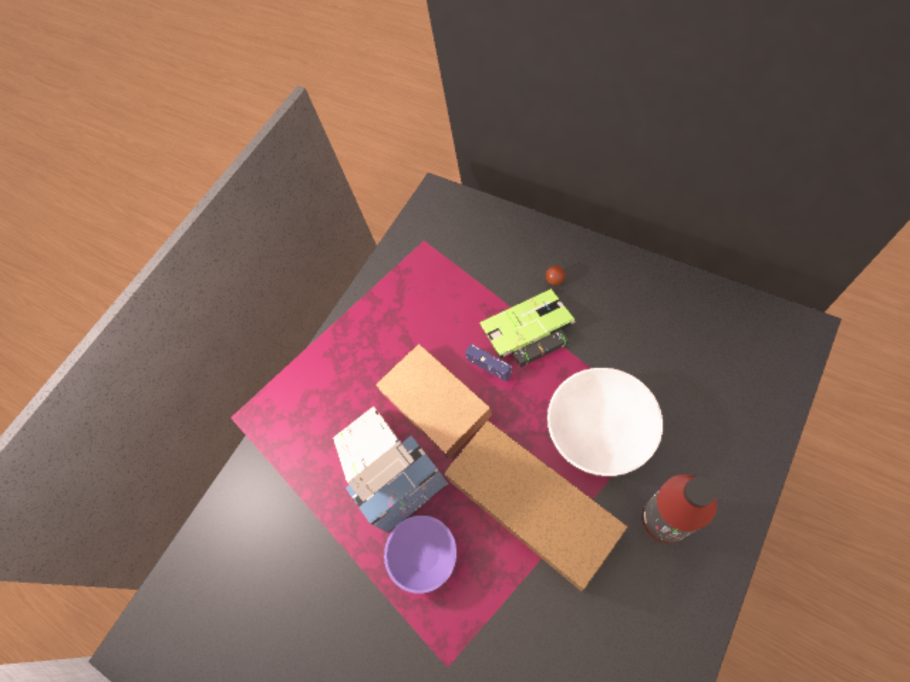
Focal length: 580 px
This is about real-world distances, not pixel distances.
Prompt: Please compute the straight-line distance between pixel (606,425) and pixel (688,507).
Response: ~23.0 cm

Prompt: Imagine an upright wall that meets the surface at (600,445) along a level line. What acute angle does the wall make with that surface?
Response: ~89 deg

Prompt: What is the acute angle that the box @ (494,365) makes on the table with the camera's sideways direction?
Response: ~34 deg

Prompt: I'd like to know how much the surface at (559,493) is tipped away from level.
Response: ~0 deg

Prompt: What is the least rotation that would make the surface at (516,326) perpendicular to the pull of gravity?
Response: ~15 deg

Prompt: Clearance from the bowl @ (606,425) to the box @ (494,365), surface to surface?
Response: ~8.2 cm

